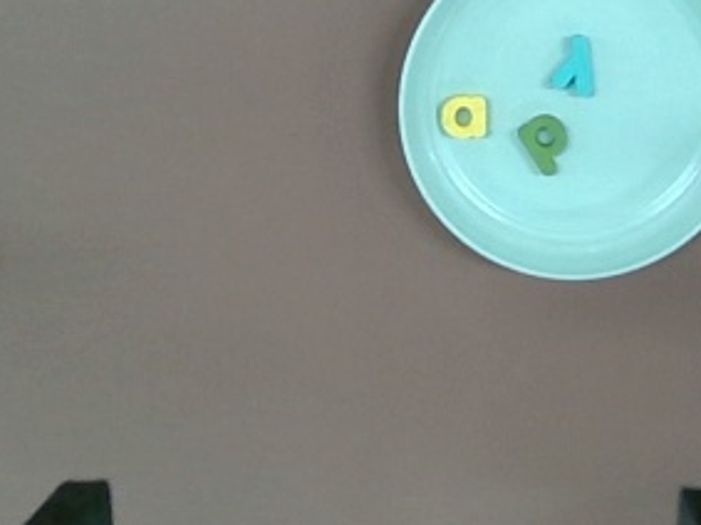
Measured from the camera, the spot at pixel (x=352, y=454) is 634 mm away.
The depth of the spot at pixel (x=667, y=154) is 533 mm.
Measured in 3D, the distance from the spot at pixel (x=130, y=95) to the spot at pixel (x=122, y=335) is 153 mm.
